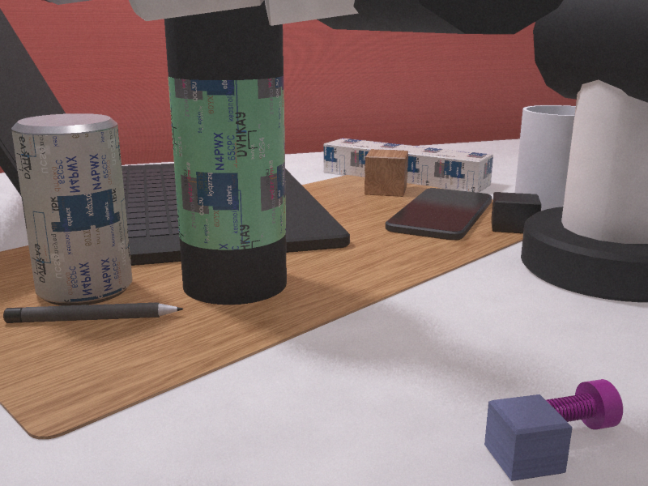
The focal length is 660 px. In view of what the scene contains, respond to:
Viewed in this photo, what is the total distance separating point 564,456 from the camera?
0.935 feet

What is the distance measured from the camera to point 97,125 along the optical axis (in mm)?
425

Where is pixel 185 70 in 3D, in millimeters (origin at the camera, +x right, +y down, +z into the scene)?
(-86, -107, 410)

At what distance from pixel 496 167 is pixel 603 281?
0.444 m

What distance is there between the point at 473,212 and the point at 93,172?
0.365 meters

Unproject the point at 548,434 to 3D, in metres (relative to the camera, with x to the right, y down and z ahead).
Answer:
(0.095, 0.081, 0.279)

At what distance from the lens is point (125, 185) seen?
0.725 meters

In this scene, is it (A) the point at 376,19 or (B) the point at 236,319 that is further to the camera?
(B) the point at 236,319

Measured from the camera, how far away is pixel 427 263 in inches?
20.96

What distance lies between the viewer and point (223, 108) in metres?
0.412

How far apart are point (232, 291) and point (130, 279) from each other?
0.267ft

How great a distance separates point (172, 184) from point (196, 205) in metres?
0.305

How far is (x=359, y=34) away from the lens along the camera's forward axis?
1.047m

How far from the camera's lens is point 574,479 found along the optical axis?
11.26 inches

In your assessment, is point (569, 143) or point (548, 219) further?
point (569, 143)

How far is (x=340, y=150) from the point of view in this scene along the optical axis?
0.828m

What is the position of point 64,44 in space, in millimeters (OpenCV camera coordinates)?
(-356, -271, 908)

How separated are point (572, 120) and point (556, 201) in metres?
0.077

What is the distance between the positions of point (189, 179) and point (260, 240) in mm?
62

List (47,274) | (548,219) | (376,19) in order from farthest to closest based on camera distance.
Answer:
(548,219) > (47,274) > (376,19)

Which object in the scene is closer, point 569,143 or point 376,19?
point 376,19

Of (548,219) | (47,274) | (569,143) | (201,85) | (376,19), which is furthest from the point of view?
(569,143)

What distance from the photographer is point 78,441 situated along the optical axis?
31.0 cm
